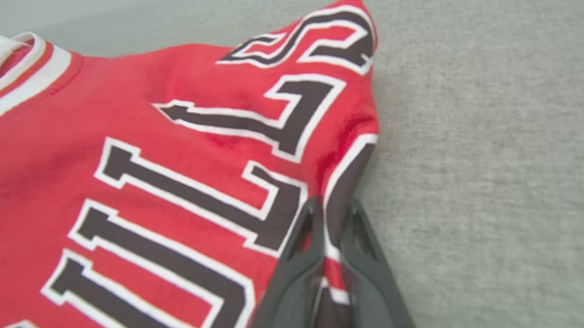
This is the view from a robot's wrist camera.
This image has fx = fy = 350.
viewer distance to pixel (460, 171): 0.097 meters
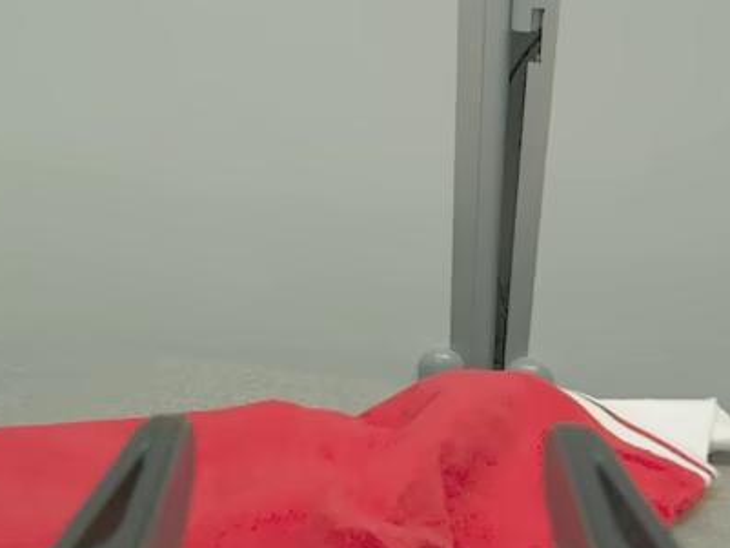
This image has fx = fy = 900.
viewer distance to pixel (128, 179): 0.761 meters
